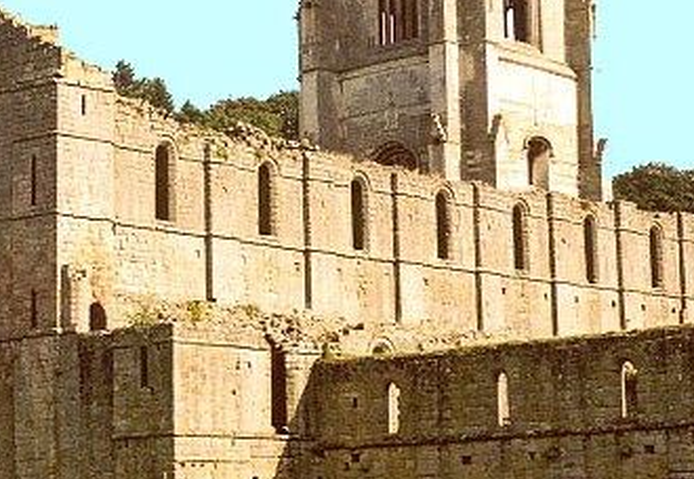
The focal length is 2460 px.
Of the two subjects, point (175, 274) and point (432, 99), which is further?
point (432, 99)

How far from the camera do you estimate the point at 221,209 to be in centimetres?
5766

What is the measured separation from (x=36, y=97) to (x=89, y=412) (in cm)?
712

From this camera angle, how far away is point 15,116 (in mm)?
54689

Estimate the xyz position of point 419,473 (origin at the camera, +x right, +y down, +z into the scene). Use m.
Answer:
(1.54, 4.99, 52.41)

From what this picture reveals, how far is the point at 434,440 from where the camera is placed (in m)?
52.2

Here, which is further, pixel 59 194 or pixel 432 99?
pixel 432 99

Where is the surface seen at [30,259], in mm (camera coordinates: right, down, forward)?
(-6928, 437, 53901)

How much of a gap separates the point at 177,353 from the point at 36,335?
13.9 ft

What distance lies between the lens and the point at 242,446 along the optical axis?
52607 mm

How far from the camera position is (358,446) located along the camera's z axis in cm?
5363

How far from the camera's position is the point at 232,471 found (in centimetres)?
5224

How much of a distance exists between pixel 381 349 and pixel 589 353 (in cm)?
1143

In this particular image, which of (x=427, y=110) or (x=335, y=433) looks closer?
(x=335, y=433)

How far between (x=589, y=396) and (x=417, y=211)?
51.2 ft

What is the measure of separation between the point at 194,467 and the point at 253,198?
9.57 meters

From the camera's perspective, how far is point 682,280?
7405 cm

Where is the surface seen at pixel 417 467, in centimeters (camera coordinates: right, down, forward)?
(150, 486, 5247)

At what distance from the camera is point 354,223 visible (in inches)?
2462

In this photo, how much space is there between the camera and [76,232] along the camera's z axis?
5377cm

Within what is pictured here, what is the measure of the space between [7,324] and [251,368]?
5626 millimetres
